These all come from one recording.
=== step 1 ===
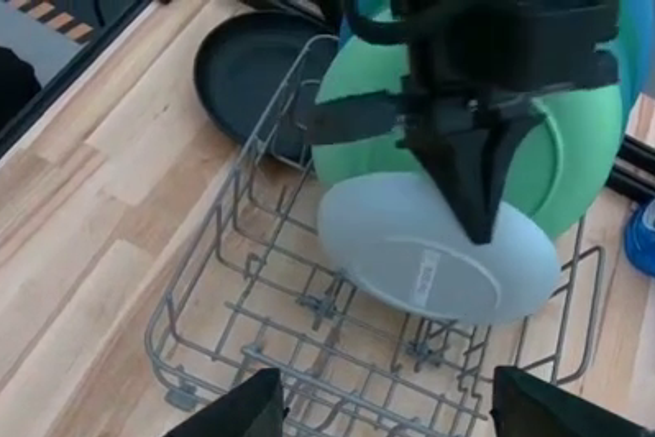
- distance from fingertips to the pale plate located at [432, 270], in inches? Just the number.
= 10.8
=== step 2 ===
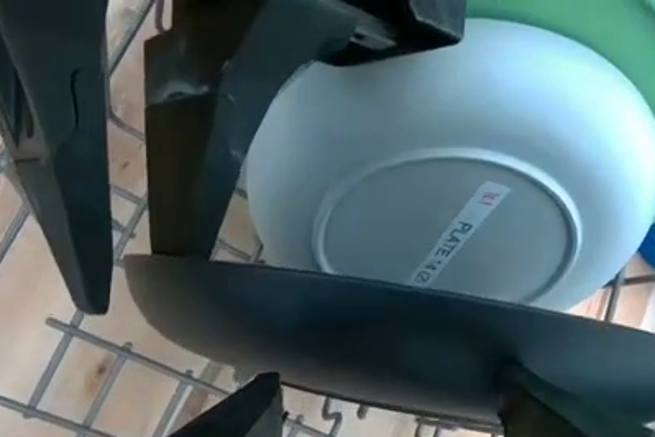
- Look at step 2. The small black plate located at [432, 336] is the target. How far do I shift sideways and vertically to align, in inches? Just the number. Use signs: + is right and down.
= (0.3, -0.5)
